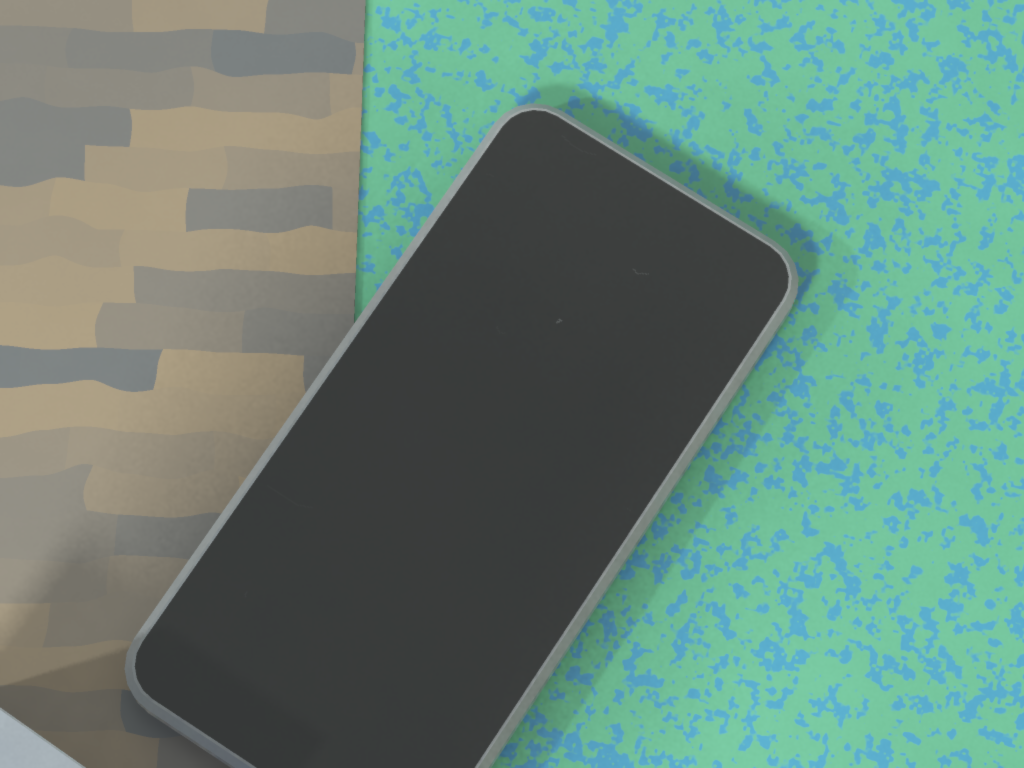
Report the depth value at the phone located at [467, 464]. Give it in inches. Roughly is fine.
approx. 22 in
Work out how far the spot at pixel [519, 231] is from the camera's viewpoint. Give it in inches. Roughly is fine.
approx. 23 in
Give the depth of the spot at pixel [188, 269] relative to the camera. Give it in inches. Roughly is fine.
approx. 23 in
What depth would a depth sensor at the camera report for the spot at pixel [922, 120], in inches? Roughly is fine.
approx. 24 in
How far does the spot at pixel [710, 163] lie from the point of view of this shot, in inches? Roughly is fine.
approx. 23 in
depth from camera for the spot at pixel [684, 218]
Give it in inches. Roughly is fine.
approx. 23 in
